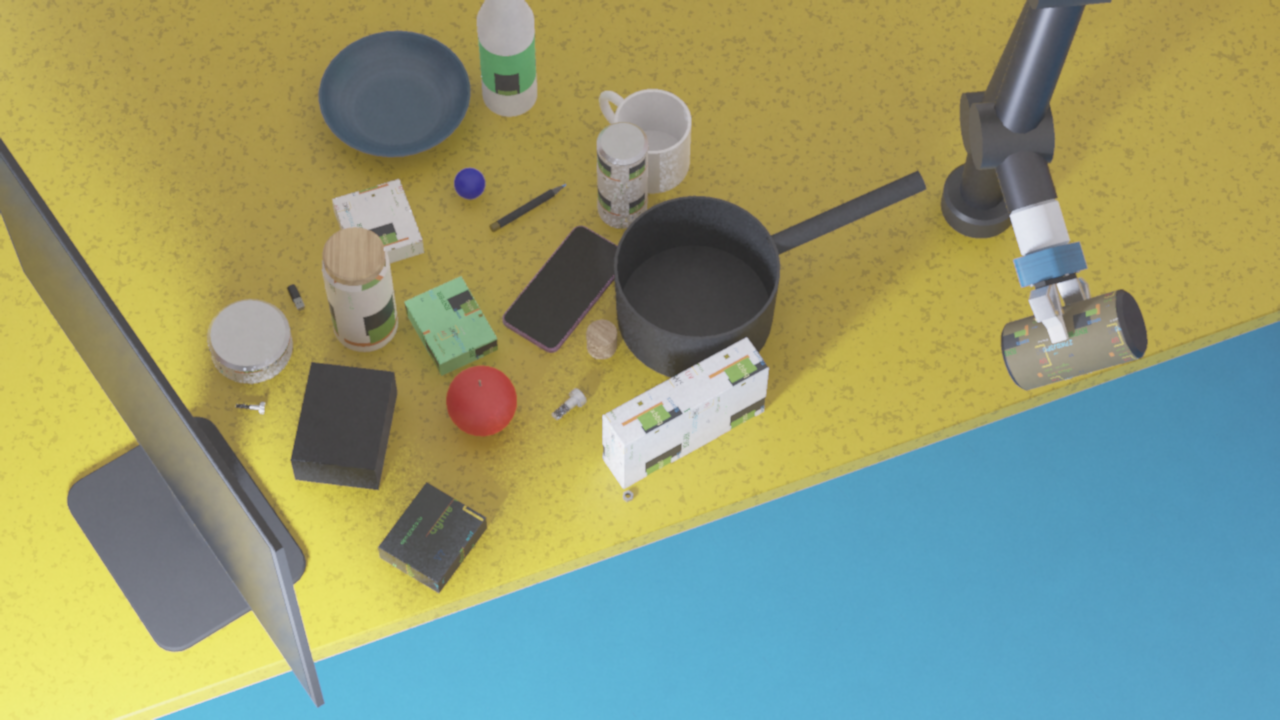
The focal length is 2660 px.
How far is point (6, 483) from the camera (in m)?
2.700
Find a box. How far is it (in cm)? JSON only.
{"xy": [432, 537], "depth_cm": 264.5}
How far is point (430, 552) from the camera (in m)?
2.637
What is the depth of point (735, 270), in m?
2.821
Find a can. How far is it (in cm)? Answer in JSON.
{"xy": [622, 173], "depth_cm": 274.8}
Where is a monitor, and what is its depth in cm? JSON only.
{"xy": [131, 489], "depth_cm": 268.7}
